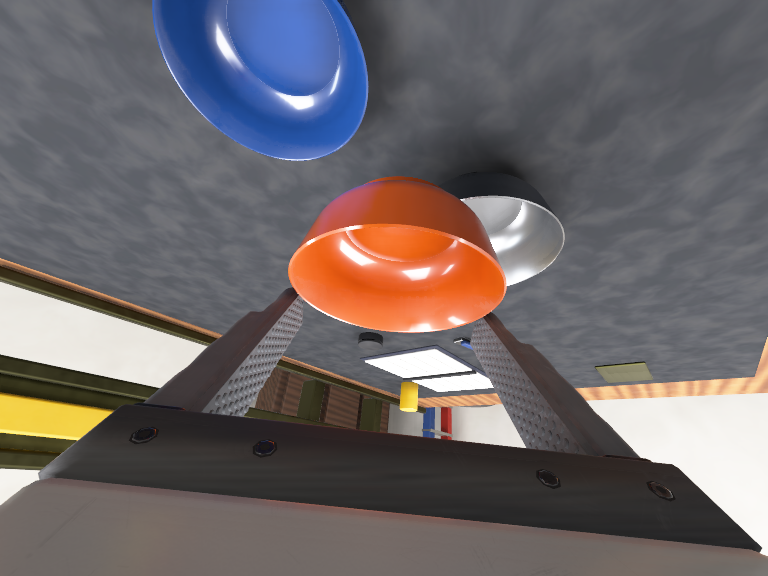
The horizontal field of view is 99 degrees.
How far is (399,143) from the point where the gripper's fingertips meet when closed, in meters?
0.239

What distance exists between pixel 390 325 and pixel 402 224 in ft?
0.364

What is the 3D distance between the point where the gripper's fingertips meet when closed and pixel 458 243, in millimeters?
63

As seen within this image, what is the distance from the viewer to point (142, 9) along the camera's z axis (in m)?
0.275

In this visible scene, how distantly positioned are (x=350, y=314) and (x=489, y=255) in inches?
4.33

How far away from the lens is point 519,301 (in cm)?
65.6

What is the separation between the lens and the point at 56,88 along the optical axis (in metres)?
0.345

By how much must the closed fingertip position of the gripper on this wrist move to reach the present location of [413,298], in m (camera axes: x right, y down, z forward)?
(0.018, -0.011, 0.022)

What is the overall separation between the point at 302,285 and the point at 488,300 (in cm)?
10.6

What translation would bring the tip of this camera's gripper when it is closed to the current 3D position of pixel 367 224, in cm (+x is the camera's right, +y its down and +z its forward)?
(-1.0, -4.3, -7.8)

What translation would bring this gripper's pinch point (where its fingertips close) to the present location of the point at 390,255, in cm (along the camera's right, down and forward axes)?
(0.1, -4.0, 1.6)

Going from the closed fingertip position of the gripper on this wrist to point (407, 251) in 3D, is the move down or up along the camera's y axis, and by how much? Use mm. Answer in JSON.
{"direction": "up", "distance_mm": 43}

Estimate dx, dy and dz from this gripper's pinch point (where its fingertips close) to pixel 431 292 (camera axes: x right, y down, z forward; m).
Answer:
(0.030, -0.015, 0.018)

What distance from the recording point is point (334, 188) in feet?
1.422

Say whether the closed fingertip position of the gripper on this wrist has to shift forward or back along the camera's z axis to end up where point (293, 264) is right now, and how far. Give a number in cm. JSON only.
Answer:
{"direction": "back", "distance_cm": 4.6}

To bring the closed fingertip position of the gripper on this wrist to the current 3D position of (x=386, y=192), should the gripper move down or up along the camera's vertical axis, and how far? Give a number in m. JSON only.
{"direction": "up", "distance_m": 0.060}

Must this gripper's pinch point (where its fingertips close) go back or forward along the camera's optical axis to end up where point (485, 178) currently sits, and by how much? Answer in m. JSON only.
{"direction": "forward", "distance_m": 0.139}

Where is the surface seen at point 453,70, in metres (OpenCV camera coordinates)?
(0.062, -0.195, 0.295)

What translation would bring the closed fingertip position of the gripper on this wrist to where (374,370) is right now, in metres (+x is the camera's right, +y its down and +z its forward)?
(-0.038, 0.287, 1.007)

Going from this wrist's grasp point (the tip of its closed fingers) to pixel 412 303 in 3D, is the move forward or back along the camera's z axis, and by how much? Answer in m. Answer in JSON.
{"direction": "forward", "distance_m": 0.021}
